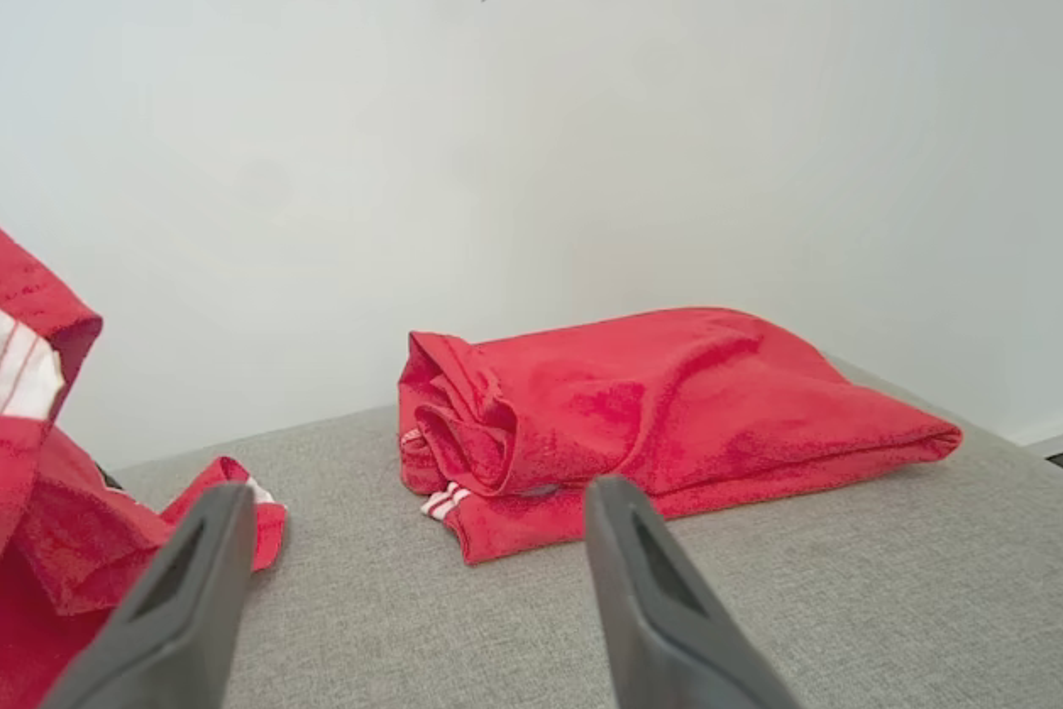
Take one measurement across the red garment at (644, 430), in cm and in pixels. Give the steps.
Actual size ≈ 21.0 cm
Opposite edges: (402, 453), (911, 406)
Size in pixels = √((911 − 402)² + (453 − 406)²) = 511 px
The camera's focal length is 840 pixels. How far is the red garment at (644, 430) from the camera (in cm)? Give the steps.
Distance = focal length × actual size / size in pixels = 840 × 21.0 / 511 = 34.5 cm
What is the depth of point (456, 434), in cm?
33.8
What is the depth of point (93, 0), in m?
0.489
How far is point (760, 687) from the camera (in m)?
0.081
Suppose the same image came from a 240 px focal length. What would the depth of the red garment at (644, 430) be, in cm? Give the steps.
Distance = focal length × actual size / size in pixels = 240 × 21.0 / 511 = 9.9 cm
